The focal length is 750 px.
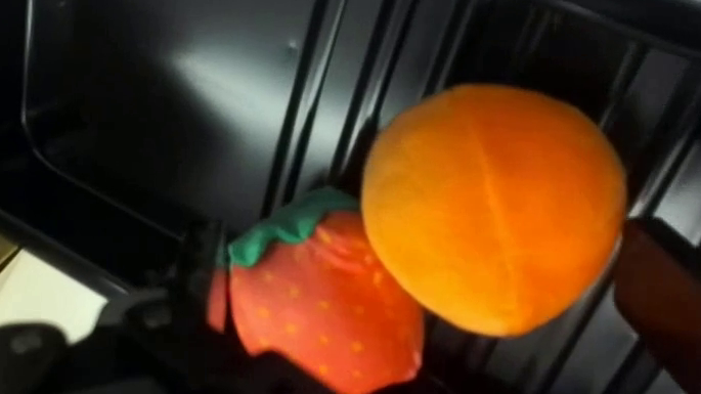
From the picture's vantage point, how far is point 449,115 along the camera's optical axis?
0.159 metres

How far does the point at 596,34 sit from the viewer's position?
17.3 centimetres

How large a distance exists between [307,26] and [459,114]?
0.061 meters

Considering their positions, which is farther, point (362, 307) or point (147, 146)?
point (147, 146)

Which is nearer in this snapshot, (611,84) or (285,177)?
(611,84)

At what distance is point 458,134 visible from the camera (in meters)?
0.155

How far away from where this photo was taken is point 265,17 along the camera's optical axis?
20.4 cm

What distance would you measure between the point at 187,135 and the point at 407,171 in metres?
0.101

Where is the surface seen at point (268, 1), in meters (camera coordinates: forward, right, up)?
(0.202, -0.022, 0.054)

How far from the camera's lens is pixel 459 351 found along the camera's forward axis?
0.746 ft

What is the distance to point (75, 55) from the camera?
0.239 metres

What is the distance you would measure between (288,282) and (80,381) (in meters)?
0.078

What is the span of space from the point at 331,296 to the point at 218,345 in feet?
0.242

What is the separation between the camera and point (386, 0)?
0.617 ft

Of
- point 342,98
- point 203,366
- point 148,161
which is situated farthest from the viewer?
point 148,161

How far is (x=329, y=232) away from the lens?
0.181 metres

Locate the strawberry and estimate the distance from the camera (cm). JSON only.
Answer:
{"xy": [326, 301], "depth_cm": 18.1}

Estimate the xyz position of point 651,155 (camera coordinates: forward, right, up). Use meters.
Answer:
(0.181, 0.069, 0.010)
